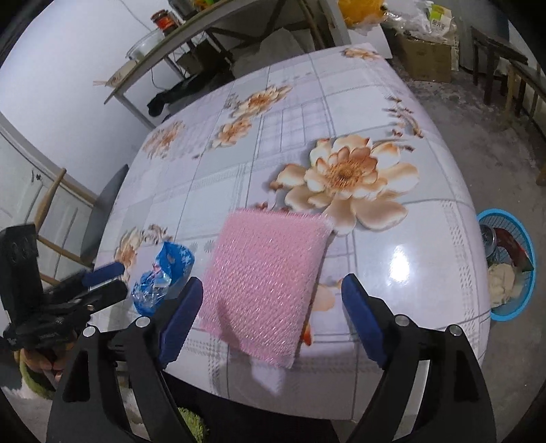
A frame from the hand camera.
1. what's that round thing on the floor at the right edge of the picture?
it's a blue basket with a few things inside it.
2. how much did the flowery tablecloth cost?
i can't tell what the tablecloth cost from a photo.
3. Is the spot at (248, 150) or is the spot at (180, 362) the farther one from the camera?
the spot at (248, 150)
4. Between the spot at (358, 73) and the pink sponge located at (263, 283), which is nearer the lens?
the pink sponge located at (263, 283)
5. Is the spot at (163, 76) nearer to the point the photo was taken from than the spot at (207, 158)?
no
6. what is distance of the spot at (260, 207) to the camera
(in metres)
0.204 metres
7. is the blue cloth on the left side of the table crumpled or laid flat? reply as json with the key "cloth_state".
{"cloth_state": "crumpled"}
